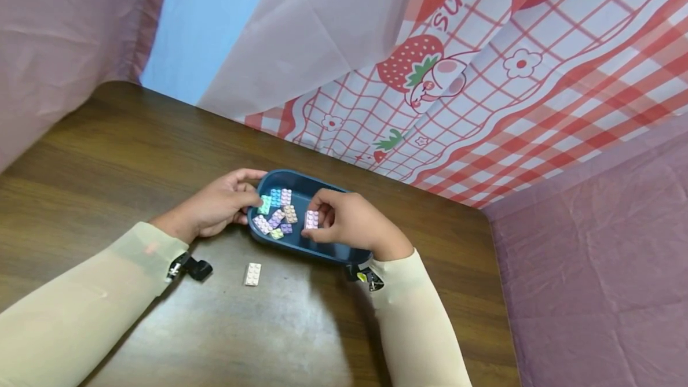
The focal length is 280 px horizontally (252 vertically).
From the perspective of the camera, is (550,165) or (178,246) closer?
(178,246)

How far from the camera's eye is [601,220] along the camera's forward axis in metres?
0.60

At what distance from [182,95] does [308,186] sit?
33.7cm

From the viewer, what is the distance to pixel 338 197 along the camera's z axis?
452 millimetres

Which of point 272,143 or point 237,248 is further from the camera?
point 272,143

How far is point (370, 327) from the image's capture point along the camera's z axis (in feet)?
1.68

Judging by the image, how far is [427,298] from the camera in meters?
0.41

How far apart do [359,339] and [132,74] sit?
0.70 meters

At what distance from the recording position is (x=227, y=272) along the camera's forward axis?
46.1 centimetres

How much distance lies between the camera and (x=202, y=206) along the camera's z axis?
1.331 ft

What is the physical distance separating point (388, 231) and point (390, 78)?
0.944 feet

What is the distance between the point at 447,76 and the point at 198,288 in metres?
0.54

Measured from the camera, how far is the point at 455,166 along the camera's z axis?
0.66 metres

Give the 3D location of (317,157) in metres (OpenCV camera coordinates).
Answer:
(-0.065, -0.099, 0.695)

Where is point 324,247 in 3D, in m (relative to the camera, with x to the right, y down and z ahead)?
(-0.039, 0.121, 0.564)

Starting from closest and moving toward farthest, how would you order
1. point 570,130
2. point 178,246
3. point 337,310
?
point 178,246 < point 337,310 < point 570,130

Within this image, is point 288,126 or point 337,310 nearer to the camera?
point 337,310

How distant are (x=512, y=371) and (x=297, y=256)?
0.54m

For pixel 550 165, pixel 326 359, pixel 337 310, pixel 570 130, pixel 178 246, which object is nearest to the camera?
pixel 178 246

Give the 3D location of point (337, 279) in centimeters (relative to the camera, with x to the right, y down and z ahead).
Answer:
(-1.2, 18.2, 53.7)

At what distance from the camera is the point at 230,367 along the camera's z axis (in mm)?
398

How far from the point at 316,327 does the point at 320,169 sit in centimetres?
36.4

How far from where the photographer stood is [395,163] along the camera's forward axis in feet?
2.26
